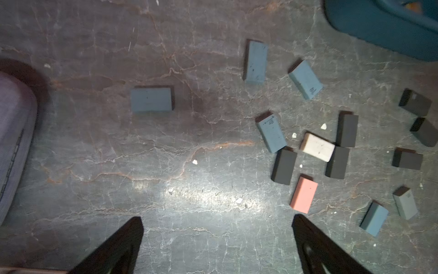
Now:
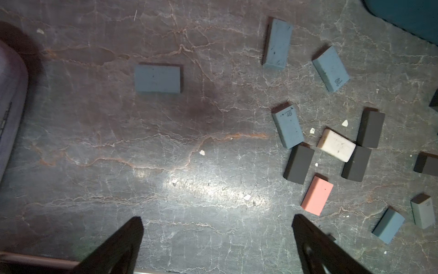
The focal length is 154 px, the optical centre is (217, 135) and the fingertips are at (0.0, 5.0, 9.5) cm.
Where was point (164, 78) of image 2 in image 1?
[156, 98]
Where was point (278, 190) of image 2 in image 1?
[268, 192]
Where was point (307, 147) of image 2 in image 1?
[290, 150]
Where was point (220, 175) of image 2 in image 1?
[213, 181]
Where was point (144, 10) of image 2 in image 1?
[137, 41]
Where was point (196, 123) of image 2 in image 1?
[188, 136]
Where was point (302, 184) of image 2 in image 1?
[289, 185]
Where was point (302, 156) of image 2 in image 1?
[286, 159]
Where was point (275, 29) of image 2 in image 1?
[252, 50]
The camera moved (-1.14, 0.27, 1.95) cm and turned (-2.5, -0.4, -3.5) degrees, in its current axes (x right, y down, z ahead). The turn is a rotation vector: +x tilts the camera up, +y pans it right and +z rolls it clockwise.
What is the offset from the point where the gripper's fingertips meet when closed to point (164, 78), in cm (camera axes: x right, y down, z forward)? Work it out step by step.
Same point in image 1: (156, 98)
Lens distortion: small
Corrected for the turn = (156, 98) rotated by (2.5, 0.4, 3.5) degrees = (159, 87)
Parallax in y = 87 − 78 = 9 px, too small to triangulate
Estimated depth ≈ 15.6 cm
Right of the camera ≈ -5.4 cm
Down from the camera ≈ -5.5 cm
From the fingertips = (right, down, depth) − fingertips = (-5.4, -5.5, 15.6) − (0.0, 5.0, 9.5) = (-5.4, -10.5, 6.1) cm
Between the fingers? no
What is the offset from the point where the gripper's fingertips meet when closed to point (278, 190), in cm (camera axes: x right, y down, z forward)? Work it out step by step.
Same point in image 1: (268, 192)
Lens distortion: small
Corrected for the turn = (268, 192) rotated by (2.5, 0.4, 3.5) degrees = (265, 188)
Parallax in x = 265 − 278 = -13 px
Pixels from centre = 265 − 217 = 48 px
Depth = (focal length × move right − pixels from centre × move ahead) ÷ parallax = (154 × (-1.14) − 48 × 1.95) ÷ (-13) = (-175.56 − 93.6) ÷ (-13) = -269.16 ÷ (-13) = 20.7 cm
Right of the camera ≈ 8.3 cm
Down from the camera ≈ 6.9 cm
From the fingertips = (right, down, depth) − fingertips = (8.3, 6.9, 20.7) − (0.0, 5.0, 9.5) = (8.3, 1.9, 11.2) cm
Between the fingers? no
